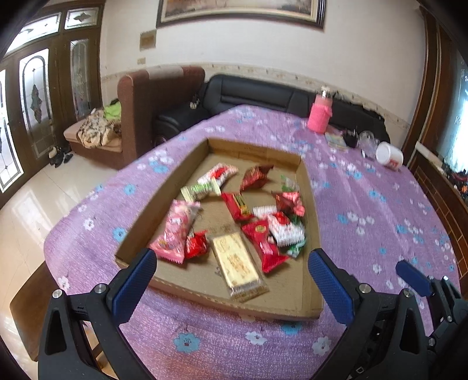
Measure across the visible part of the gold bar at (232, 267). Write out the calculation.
Actual size ≈ 3.6 cm
Edges: (221, 272), (253, 260)
Apparent size = √((253 − 221)² + (272 − 260)²) = 34 px
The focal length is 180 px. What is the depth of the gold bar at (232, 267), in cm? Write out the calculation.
Depth = focal length × actual size / apparent size = 180 × 3.6 / 34 = 19.1 cm
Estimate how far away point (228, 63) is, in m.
1.508
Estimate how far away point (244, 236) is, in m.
0.224
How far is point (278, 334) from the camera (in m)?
0.137
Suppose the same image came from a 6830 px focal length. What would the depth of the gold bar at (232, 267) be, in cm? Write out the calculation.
Depth = focal length × actual size / apparent size = 6830 × 3.6 / 34 = 723.2 cm
